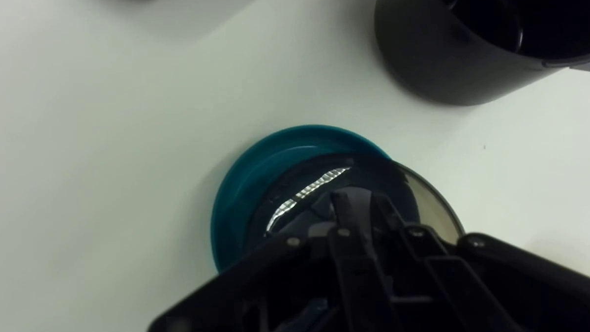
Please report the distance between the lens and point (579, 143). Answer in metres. 0.243 metres.
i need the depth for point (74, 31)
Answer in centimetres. 22.1 centimetres.
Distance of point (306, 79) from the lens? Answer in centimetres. 23.1 centimetres.
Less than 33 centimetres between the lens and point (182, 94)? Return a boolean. True
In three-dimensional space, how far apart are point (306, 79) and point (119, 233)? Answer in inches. 5.7 inches.
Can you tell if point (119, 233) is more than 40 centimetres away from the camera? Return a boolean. False
